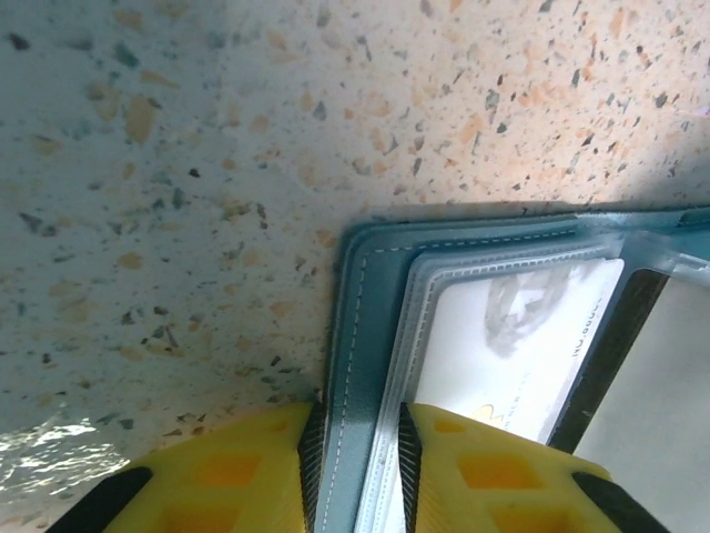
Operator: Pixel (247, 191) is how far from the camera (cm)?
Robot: I'd say 6 cm.
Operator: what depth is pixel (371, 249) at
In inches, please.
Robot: 3 in, roughly.
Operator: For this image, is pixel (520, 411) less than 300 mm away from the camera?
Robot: Yes.
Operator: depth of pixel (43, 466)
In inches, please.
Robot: Estimated at 3 in.
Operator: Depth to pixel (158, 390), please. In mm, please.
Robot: 74 mm, roughly.
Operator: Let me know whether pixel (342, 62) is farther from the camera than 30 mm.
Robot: Yes.
